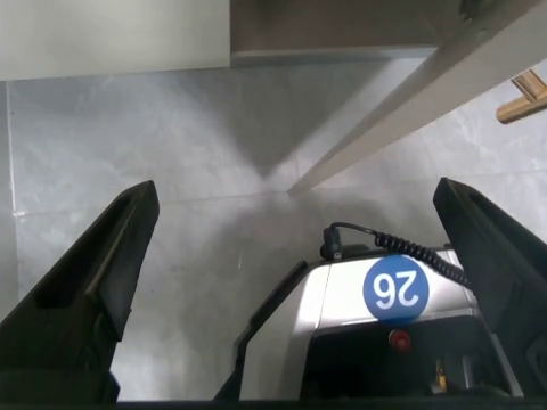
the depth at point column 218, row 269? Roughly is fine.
approximately 73 cm
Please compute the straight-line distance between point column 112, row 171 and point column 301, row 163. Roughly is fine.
approximately 37 cm
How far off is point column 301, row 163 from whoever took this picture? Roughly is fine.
approximately 75 cm
